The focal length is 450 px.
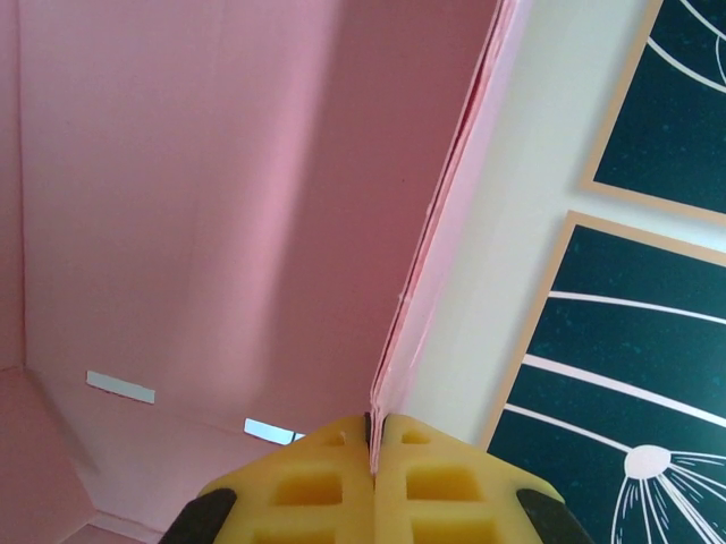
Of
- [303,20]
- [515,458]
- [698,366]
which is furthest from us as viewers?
[515,458]

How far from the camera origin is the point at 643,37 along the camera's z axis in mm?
402

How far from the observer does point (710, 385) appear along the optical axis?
1.297 feet

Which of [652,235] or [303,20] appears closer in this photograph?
[303,20]

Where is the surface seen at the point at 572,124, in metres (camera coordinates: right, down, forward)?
(0.202, -0.147, 0.428)

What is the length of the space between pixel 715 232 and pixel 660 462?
216 mm

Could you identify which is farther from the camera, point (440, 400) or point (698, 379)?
point (440, 400)

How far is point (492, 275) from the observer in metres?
0.466

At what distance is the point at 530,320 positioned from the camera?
45.4 centimetres

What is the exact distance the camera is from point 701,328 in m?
0.396

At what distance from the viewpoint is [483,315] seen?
472mm

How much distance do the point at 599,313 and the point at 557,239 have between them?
0.266 feet

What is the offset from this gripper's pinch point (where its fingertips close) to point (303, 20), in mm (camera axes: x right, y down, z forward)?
(-17, -100, 22)

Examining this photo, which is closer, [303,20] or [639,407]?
[303,20]

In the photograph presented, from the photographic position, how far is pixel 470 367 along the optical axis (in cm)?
48.1

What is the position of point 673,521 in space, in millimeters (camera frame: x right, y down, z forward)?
(289, 228, 413)

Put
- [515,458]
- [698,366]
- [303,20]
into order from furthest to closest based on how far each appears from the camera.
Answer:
[515,458] → [698,366] → [303,20]

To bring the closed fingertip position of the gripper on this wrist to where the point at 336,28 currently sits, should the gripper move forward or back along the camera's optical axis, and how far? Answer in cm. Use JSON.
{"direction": "forward", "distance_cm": 2.3}

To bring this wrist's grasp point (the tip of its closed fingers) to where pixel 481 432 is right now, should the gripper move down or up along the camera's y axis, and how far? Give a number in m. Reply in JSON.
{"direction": "down", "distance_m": 0.133}

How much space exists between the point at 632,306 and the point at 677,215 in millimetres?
90

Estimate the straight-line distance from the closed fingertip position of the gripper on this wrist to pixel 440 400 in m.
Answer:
0.424

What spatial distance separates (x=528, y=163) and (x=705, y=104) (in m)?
0.150

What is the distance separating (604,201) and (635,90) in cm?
10.3

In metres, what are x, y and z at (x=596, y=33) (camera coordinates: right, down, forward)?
(0.219, -0.228, 0.416)

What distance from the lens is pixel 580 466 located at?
1.454 ft

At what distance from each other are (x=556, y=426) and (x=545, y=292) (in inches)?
5.36

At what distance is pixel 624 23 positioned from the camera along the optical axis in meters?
0.406
